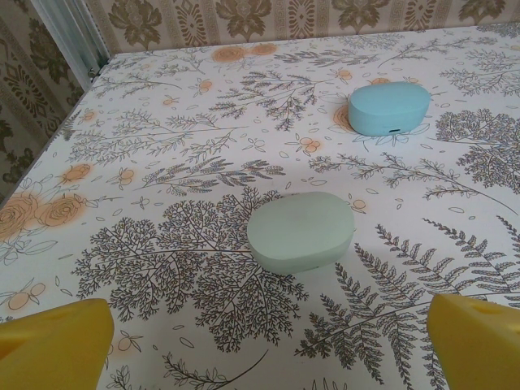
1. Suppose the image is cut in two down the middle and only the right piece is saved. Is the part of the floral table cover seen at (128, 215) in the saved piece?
no
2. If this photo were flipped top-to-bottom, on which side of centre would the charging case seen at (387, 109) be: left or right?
right
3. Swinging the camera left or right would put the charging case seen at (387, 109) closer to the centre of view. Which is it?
right
